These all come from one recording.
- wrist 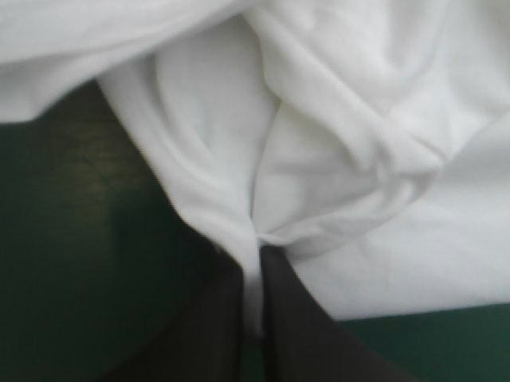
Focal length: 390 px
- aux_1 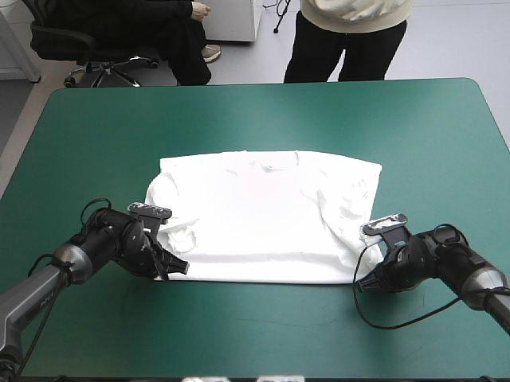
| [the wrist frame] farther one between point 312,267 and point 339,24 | point 312,267 |
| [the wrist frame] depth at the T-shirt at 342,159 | 10.3 centimeters |
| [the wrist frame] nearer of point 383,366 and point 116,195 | point 383,366 |
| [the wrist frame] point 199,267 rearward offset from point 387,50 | 2.0 centimeters |
